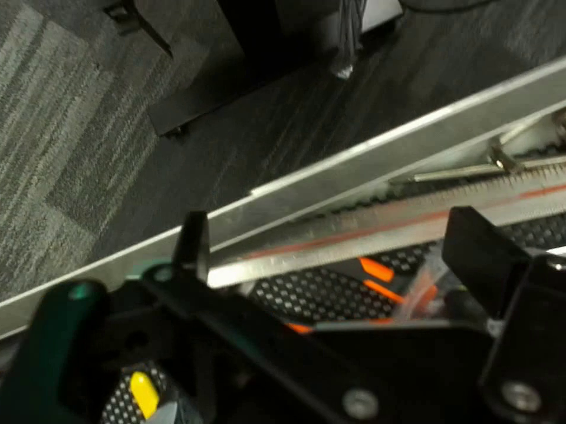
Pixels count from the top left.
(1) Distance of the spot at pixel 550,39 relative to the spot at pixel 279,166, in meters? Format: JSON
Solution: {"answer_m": 0.78}
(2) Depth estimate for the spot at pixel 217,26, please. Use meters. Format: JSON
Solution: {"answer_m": 1.23}
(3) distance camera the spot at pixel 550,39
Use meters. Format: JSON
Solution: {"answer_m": 1.15}
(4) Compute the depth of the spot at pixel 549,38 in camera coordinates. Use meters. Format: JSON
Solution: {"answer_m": 1.15}
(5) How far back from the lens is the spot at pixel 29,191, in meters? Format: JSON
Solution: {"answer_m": 1.29}
